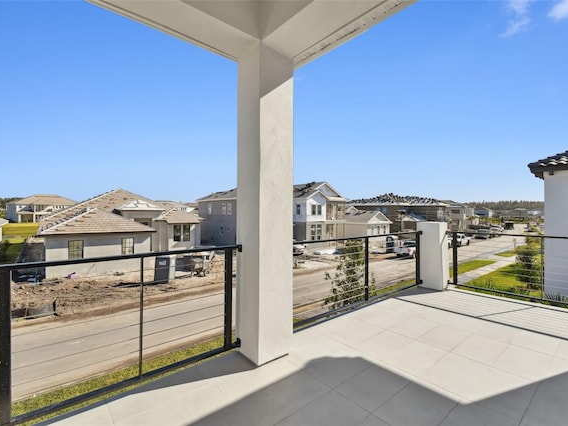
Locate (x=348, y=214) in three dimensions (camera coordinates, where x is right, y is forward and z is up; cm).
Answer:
(616, 2614, -16)

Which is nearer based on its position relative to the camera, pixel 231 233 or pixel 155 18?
pixel 155 18

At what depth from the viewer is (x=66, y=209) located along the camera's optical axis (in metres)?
16.5

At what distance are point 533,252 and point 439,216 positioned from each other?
2061 centimetres

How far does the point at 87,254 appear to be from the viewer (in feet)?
41.6

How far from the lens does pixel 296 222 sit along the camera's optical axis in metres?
20.5

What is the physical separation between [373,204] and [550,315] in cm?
2684

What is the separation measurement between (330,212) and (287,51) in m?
21.0

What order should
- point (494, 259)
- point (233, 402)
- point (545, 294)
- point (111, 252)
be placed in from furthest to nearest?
point (494, 259) → point (111, 252) → point (545, 294) → point (233, 402)

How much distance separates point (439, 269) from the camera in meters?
4.19

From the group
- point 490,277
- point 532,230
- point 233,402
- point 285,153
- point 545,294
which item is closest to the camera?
point 233,402

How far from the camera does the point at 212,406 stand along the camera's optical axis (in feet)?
5.61

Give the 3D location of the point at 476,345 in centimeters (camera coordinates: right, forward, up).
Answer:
(177, 252, -122)

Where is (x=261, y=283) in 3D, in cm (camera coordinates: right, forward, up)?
(-18, 216, -56)

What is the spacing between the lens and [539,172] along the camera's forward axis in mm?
7333

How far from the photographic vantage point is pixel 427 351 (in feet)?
7.91

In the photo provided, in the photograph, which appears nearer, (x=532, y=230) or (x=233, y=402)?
(x=233, y=402)

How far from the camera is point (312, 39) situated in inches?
83.5

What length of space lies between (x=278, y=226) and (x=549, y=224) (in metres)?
8.56

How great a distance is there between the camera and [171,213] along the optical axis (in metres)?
17.8

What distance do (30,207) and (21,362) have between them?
1554 cm

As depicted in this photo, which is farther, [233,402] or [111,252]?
[111,252]

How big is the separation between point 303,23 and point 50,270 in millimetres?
10083
